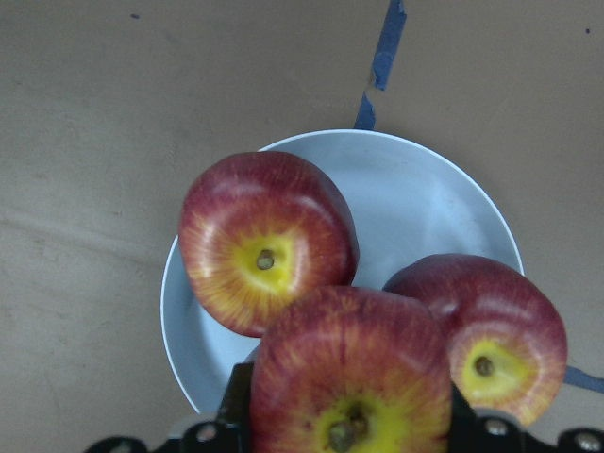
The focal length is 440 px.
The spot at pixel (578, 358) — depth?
From where the picture was taken, the spot at pixel (578, 358) is about 9.5 inches away.
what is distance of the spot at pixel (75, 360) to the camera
The camera sees the spot at pixel (75, 360) at a depth of 9.7 inches.
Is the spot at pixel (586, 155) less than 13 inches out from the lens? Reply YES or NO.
YES
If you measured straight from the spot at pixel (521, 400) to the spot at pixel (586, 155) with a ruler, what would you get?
The Euclidean distance from the spot at pixel (521, 400) to the spot at pixel (586, 155) measures 5.2 inches.
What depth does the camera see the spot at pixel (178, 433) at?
The distance between the lens and the spot at pixel (178, 433) is 4.3 inches.
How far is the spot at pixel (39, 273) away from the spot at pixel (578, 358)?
The 3D distance between the spot at pixel (39, 273) and the spot at pixel (578, 358) comes to 11.8 inches.
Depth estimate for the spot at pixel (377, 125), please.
The range from the camera to the spot at pixel (377, 125) is 8.9 inches.
